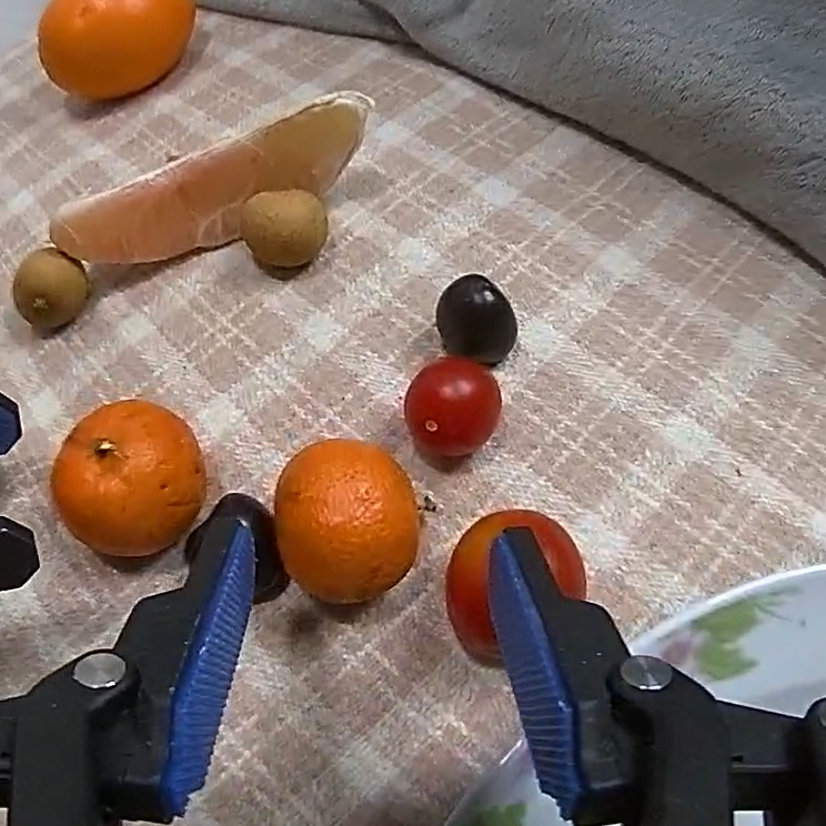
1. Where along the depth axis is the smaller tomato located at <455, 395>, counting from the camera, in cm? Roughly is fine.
16cm
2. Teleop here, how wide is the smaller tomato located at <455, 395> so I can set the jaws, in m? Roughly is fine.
0.02m
